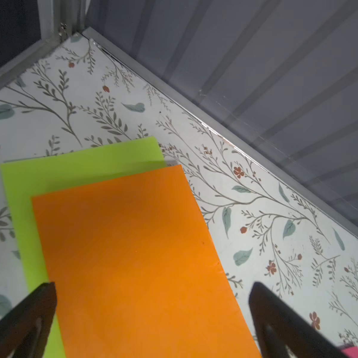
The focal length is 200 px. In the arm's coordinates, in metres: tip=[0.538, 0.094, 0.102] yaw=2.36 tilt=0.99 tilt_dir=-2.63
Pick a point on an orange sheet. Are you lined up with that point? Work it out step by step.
Orange sheet: at (137, 264)
Where the gripper would land if lowered vertically: (111, 290)
Gap right in the picture ≈ 0.022 m
Gap up in the picture ≈ 0.019 m
Picture right, in the arm's axes = (cos(yaw), sin(yaw)) = (cos(2.36), sin(2.36)) = (-0.710, 0.704)
Picture up, in the arm's axes = (-sin(yaw), cos(yaw)) = (-0.704, -0.710)
Move = gap right × picture right + gap up × picture up = 0.022 × (-0.710, 0.704) + 0.019 × (-0.704, -0.710) = (-0.029, 0.002) m
Target = tip + move = (0.538, 0.094) + (-0.029, 0.002) = (0.509, 0.096) m
Distance to move = √((-0.029)² + 0.002²) = 0.029 m
Lined up (within 0.02 m)? 0.029 ≥ 0.02, so no
